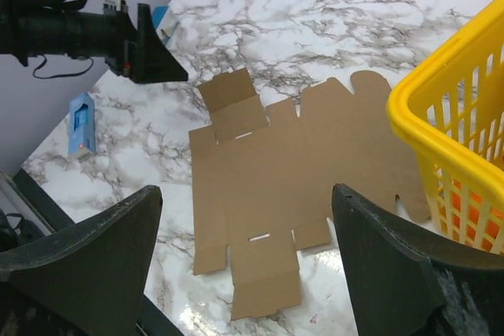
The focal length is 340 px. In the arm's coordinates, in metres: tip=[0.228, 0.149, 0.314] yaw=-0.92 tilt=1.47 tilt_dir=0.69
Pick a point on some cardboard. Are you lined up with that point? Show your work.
Cardboard: at (267, 167)
Going straight down, the gripper lands at: (343, 303)
Offset right in the picture ~ -0.086 m
Offset up in the picture ~ 0.195 m
Picture right, in the arm's axes = (cos(yaw), sin(yaw)) = (cos(-0.92), sin(-0.92)) = (0.606, -0.796)
Picture up, in the arm's axes = (-sin(yaw), cos(yaw)) = (0.796, 0.606)
Move = offset right * picture right + offset up * picture up = -0.086 * (0.606, -0.796) + 0.195 * (0.796, 0.606) = (0.103, 0.187) m
New position = tip + move = (0.228, 0.149) + (0.103, 0.187) = (0.331, 0.336) m
Length of the move = sqrt(0.103**2 + 0.187**2) = 0.213 m
Lined up (within 0.02 m)? 0.213 >= 0.02, so no
